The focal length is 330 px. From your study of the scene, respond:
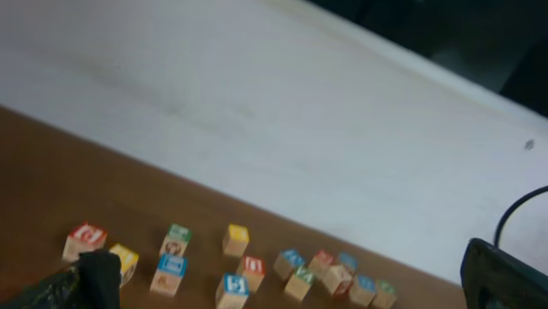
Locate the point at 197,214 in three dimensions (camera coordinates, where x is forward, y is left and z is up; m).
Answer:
(0.550, 0.127, -0.101)

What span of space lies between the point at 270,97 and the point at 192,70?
14.4cm

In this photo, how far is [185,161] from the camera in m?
0.629

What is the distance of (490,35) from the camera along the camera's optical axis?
1.914 ft

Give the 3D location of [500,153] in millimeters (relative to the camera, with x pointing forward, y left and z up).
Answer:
(620, -440, 2)

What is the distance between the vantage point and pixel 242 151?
2.037ft

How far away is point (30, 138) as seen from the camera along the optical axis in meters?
0.546

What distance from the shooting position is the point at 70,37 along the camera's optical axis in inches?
21.94

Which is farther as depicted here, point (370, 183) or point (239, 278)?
point (370, 183)

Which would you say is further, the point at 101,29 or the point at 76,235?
the point at 101,29

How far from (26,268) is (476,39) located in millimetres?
748

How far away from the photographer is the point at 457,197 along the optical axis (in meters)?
0.650

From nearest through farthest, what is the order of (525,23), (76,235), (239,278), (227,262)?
(76,235) < (239,278) < (227,262) < (525,23)

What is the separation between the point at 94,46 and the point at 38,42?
3.72 inches

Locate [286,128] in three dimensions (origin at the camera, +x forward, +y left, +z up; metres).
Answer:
(0.605, -0.023, 0.048)

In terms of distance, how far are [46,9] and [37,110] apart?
0.178 meters

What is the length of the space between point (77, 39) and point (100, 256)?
0.597m

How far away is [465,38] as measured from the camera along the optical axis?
0.584m

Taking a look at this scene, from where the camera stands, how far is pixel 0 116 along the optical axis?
565mm

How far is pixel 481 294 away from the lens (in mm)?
81

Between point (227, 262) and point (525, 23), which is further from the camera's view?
point (525, 23)

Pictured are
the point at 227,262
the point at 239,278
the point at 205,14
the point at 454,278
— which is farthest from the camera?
the point at 454,278

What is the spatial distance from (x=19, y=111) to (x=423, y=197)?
0.786 metres
